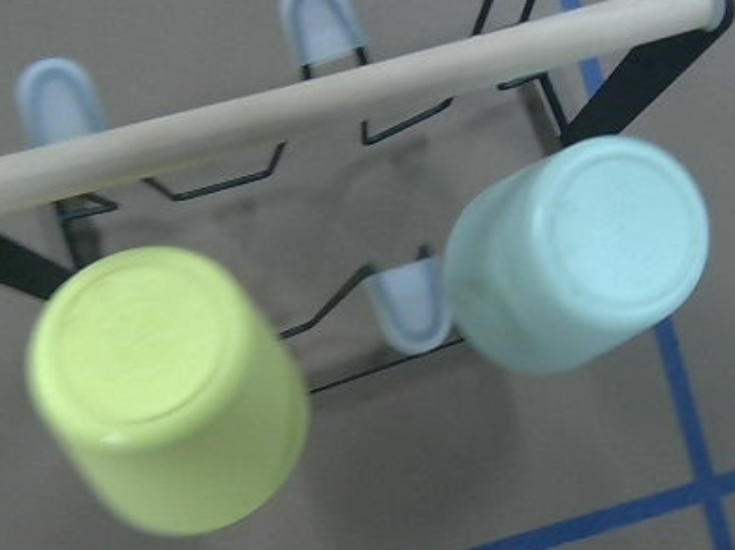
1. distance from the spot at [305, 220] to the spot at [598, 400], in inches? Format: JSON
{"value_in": 6.3}
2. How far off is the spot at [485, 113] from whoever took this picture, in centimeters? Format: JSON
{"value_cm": 41.9}
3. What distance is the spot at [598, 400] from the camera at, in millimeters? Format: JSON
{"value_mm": 399}
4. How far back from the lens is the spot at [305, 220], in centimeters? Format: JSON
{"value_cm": 40.8}
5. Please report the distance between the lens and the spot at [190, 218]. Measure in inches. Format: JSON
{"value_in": 16.0}
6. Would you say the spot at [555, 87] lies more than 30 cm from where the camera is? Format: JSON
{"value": true}
